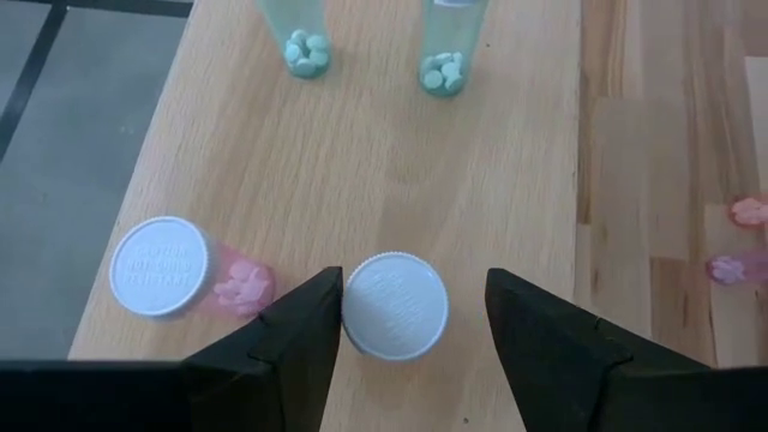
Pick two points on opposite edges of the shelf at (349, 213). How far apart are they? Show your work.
Real span ≈ 19.6 cm
Edges: (122, 209), (575, 218)
Span in the image = √((575 − 122)² + (218 − 209)²) = 453 px
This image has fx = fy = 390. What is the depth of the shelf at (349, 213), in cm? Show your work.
Distance from the camera = focal length × real span / span in the image = 390 × 19.6 / 453 = 16.9 cm
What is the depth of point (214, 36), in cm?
19.3
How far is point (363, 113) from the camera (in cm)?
17.6
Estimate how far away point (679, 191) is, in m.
0.312
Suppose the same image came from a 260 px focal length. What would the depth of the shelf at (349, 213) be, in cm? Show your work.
Distance from the camera = focal length × real span / span in the image = 260 × 19.6 / 453 = 11.2 cm
